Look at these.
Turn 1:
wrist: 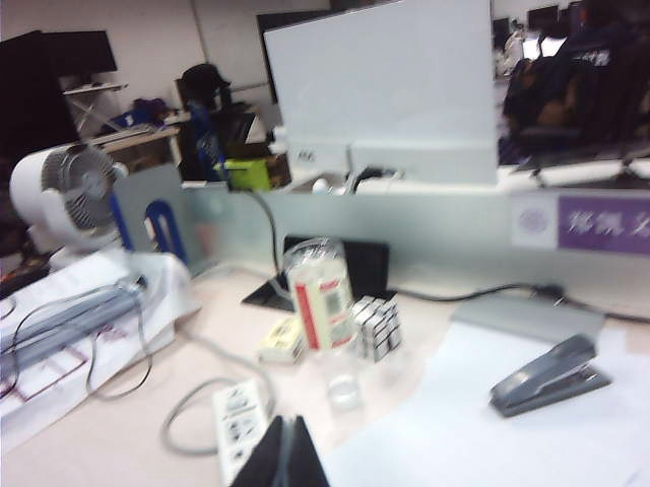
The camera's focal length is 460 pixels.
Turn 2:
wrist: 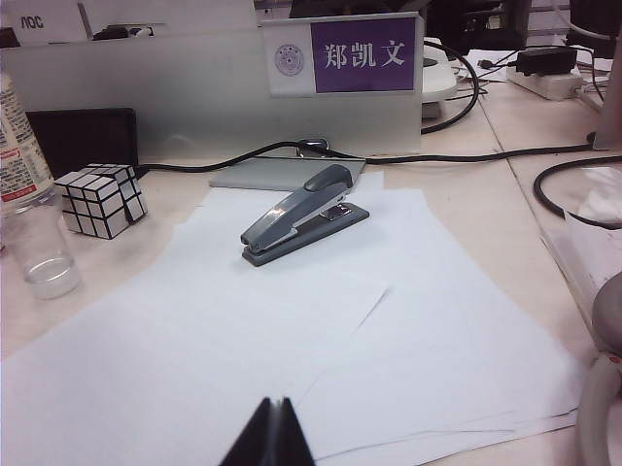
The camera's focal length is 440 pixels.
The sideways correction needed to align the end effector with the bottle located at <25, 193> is 0.211 meters left.
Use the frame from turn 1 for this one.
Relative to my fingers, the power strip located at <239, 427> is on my left.
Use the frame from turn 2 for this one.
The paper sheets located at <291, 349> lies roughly 0.215 meters from the fingertips.
